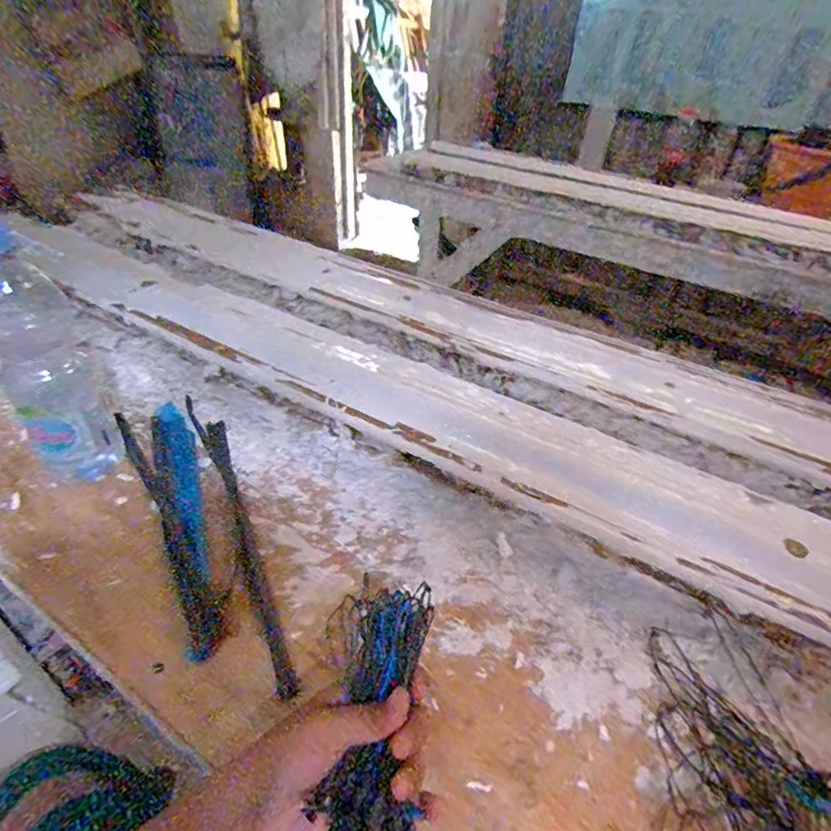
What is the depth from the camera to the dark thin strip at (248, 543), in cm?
45.7
